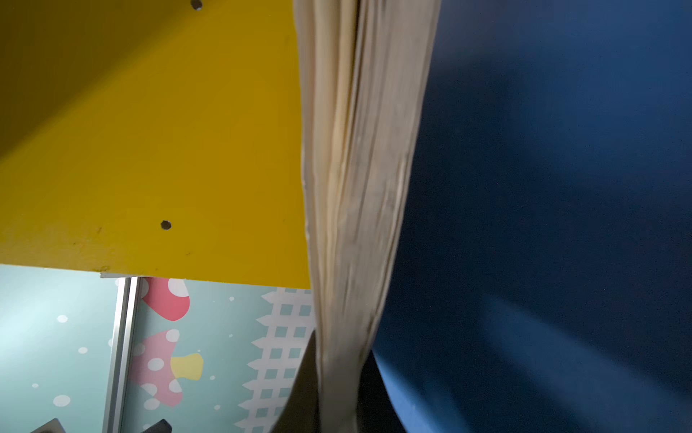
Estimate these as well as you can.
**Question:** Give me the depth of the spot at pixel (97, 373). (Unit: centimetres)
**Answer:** It's about 51.7 cm away.

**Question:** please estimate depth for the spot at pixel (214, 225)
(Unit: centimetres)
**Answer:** 17.1 cm, roughly.

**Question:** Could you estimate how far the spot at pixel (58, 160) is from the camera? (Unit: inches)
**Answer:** Looks like 5.4 in.

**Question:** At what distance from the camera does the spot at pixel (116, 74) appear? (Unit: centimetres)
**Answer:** I'd say 13.8 cm.

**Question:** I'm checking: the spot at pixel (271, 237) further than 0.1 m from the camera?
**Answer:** Yes.

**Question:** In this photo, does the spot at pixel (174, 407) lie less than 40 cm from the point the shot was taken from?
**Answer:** No.

